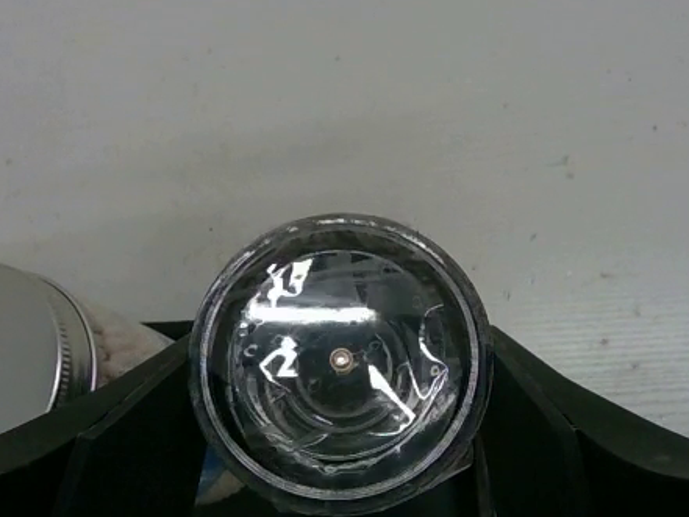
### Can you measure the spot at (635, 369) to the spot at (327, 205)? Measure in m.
Looks like 0.156 meters.

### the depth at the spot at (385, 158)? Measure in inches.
12.0 inches.

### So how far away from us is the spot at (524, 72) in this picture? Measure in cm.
Somewhere near 30.7 centimeters.

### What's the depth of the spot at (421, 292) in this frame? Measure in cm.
Its depth is about 13.0 centimeters.

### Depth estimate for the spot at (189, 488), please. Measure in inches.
Its depth is about 4.9 inches.

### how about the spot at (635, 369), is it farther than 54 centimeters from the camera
Nope

